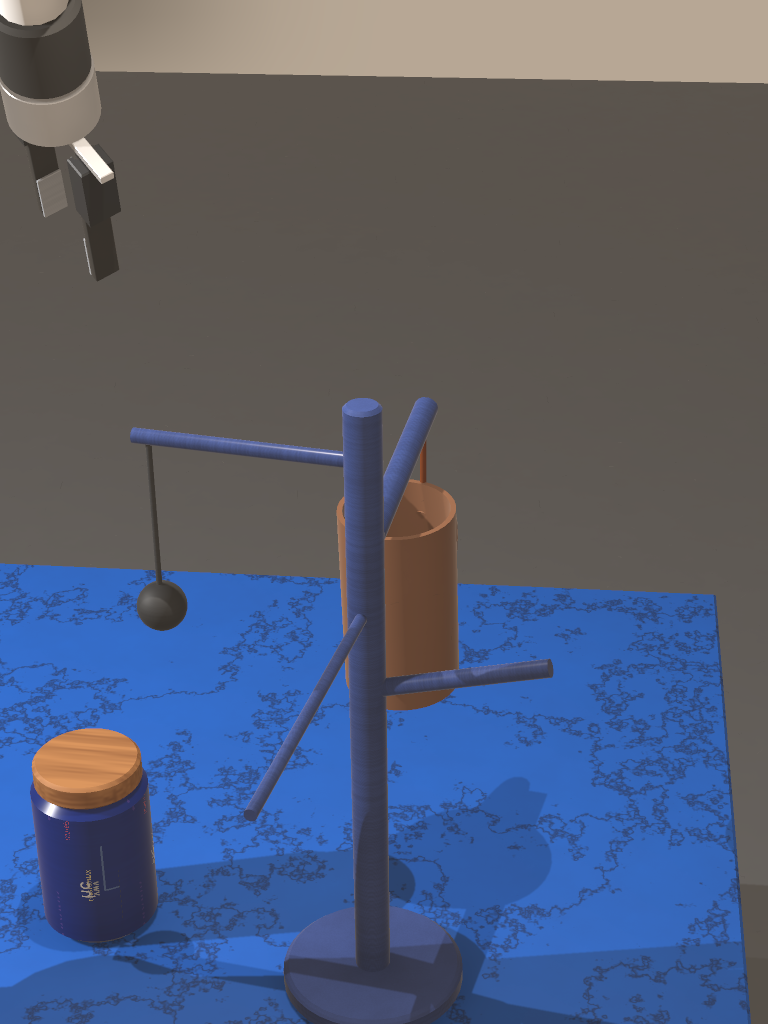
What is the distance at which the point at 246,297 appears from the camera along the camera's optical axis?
377.3 cm

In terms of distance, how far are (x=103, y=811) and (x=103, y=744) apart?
45 millimetres

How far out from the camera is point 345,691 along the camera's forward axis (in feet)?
4.525

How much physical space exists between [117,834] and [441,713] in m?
0.312

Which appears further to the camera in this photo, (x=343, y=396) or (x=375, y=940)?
(x=343, y=396)

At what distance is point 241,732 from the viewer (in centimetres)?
133.7

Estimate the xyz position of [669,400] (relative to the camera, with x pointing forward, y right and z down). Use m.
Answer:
(3.343, 0.489, -0.191)

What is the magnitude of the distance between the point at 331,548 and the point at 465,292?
102.5cm

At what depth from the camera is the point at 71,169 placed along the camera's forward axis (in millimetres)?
1179

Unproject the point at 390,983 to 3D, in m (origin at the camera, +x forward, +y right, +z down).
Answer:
(1.096, 0.004, 0.264)

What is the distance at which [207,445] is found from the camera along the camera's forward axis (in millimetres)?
975

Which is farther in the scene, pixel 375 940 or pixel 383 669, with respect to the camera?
pixel 375 940

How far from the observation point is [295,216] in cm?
416.8

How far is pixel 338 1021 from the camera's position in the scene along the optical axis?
3.521 feet

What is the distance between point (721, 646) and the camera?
8.716 ft

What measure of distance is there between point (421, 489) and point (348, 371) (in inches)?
93.78

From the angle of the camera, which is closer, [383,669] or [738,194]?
[383,669]
